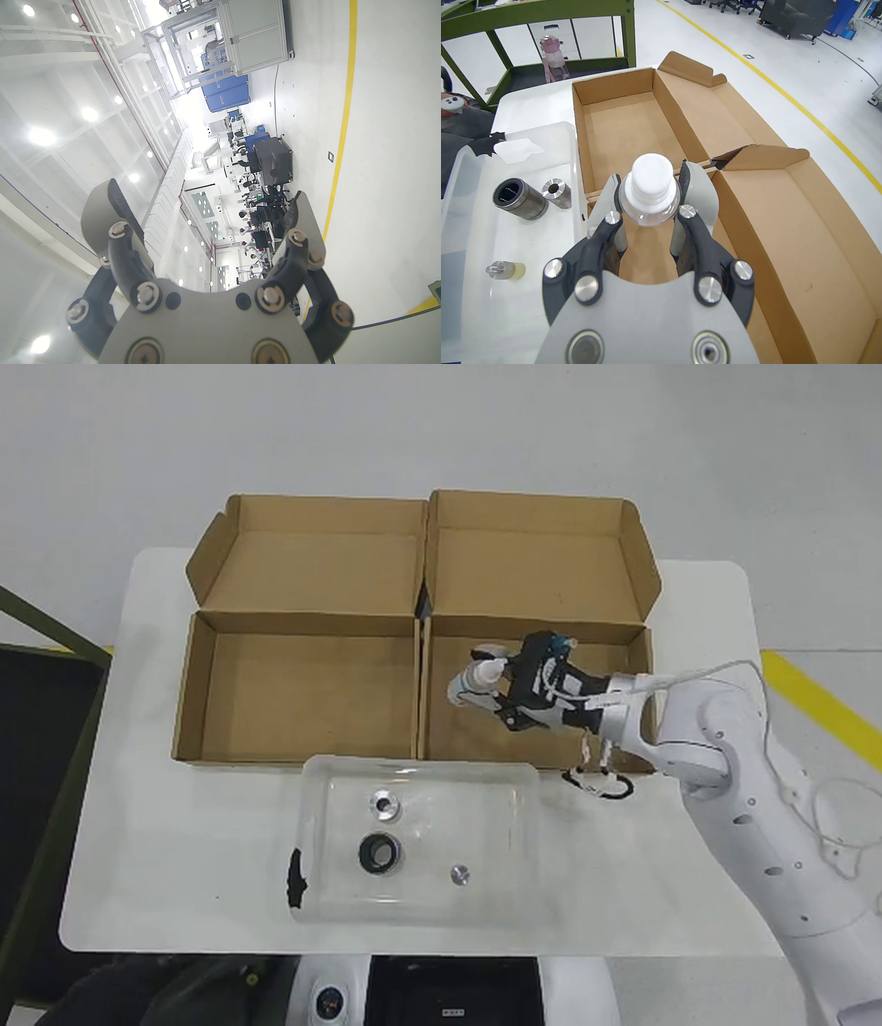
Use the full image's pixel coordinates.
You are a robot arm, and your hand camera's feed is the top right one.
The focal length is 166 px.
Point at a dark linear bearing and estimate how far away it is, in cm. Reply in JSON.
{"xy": [519, 199], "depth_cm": 24.1}
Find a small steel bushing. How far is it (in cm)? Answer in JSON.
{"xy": [557, 193], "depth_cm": 26.6}
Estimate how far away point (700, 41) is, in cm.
211.5
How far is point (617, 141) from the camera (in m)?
0.383
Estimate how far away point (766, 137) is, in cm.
41.2
